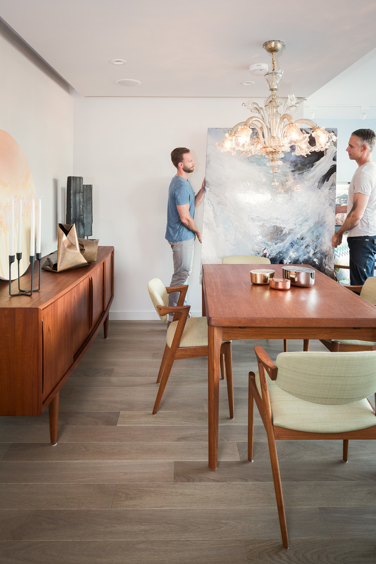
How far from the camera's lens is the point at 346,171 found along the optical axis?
789 centimetres

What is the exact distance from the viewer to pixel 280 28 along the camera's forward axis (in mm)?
2898

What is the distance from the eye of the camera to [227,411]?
9.38 feet

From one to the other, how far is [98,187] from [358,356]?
13.5 ft

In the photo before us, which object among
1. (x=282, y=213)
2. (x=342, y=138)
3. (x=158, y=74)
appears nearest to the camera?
(x=158, y=74)

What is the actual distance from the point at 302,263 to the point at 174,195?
5.28 feet

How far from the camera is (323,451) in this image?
2410 millimetres

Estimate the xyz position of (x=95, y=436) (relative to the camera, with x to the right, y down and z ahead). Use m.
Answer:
(-0.54, 0.90, 2.53)

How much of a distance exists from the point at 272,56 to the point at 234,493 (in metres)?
3.18

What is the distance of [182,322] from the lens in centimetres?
267

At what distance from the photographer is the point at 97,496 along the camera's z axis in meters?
2.00

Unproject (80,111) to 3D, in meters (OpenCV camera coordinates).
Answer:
(-1.23, -1.94, 4.93)

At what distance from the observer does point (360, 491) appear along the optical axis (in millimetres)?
2047

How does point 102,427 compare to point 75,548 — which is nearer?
point 75,548

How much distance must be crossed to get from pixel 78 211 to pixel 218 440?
2801mm

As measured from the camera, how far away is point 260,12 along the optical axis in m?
2.66

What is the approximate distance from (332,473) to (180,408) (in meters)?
1.05

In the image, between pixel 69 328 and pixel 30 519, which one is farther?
pixel 69 328

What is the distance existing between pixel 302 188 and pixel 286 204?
24 centimetres

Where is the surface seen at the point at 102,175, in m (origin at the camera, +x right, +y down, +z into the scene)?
(-1.00, -1.24, 5.03)

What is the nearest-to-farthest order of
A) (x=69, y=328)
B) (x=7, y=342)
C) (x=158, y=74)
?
(x=7, y=342) → (x=69, y=328) → (x=158, y=74)

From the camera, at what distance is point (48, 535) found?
5.75ft

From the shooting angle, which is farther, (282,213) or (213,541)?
(282,213)
